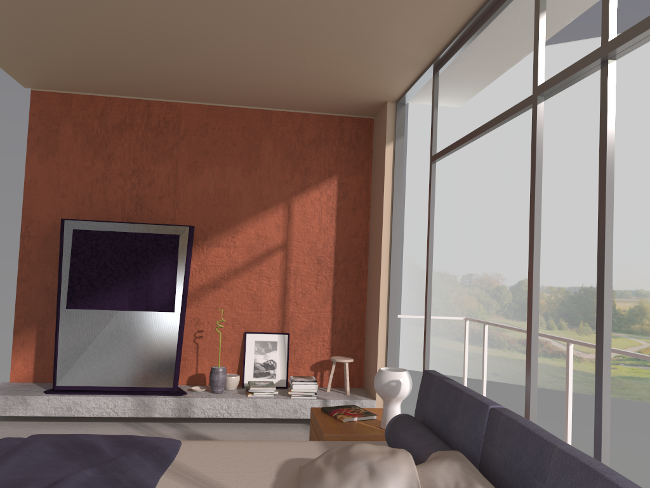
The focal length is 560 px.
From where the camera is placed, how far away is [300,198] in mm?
5920

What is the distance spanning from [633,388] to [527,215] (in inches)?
272

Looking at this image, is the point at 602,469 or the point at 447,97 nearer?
the point at 602,469

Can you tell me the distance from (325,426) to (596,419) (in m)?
1.53

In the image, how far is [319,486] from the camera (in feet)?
6.71

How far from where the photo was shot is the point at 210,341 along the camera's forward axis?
18.8ft

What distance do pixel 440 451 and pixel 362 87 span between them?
3661mm

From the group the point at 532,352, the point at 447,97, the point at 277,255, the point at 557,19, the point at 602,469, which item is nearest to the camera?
the point at 602,469

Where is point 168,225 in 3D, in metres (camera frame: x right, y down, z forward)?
(-1.48, -0.17, 5.34)

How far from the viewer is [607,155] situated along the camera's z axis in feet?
7.49

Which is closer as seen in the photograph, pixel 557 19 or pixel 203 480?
pixel 203 480

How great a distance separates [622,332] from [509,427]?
64.9 ft

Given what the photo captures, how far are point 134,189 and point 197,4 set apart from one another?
2.52m

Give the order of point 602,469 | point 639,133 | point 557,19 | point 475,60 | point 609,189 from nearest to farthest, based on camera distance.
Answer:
1. point 602,469
2. point 609,189
3. point 557,19
4. point 475,60
5. point 639,133

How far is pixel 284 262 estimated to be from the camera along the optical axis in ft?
19.3

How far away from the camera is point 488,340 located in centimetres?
2154

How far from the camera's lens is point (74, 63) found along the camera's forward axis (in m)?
4.84

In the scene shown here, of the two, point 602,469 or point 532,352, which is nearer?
point 602,469

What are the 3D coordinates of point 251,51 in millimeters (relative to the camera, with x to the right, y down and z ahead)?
(-573, -1505, 4398)

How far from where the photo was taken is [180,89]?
544 cm

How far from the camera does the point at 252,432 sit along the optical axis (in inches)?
199

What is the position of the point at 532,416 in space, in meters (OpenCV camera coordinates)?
(1.00, 0.83, 2.71)

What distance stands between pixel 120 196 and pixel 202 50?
6.42 ft
